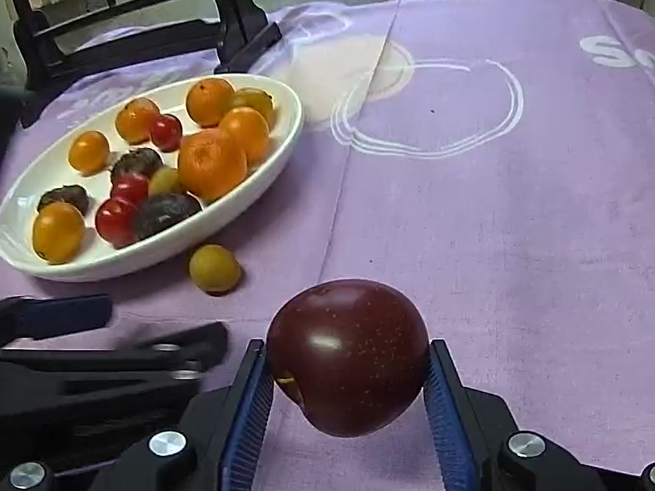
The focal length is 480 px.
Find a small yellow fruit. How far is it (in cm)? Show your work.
Pixel: (213, 268)
Opposite edges: (195, 250), (232, 288)
Apparent size = sqrt((232 - 195)^2 + (288 - 250)^2) = 53 px
True size: about 2.8 cm
Depth = focal length * true size / apparent size = 480 * 2.8 / 53 = 25.4 cm
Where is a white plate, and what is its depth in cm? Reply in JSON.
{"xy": [95, 261], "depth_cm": 23.6}
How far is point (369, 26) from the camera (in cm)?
49.5
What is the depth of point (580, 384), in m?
0.171
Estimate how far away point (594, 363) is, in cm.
17.6
